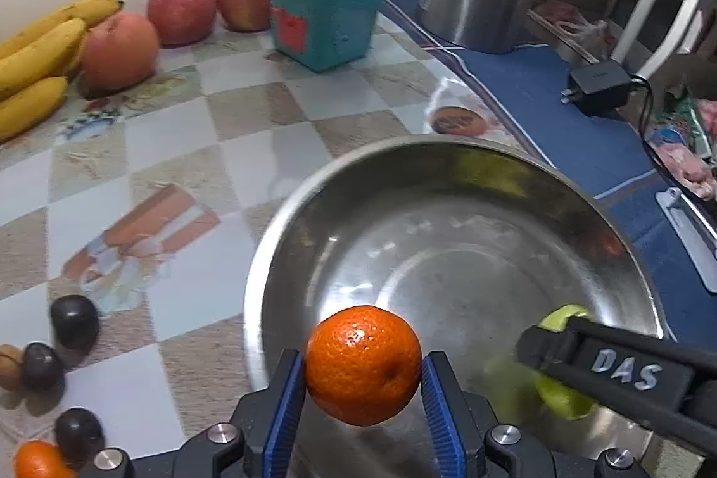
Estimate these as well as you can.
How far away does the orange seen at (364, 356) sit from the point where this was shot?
Depth: 107 mm.
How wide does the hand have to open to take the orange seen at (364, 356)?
Best guess: 35 mm.
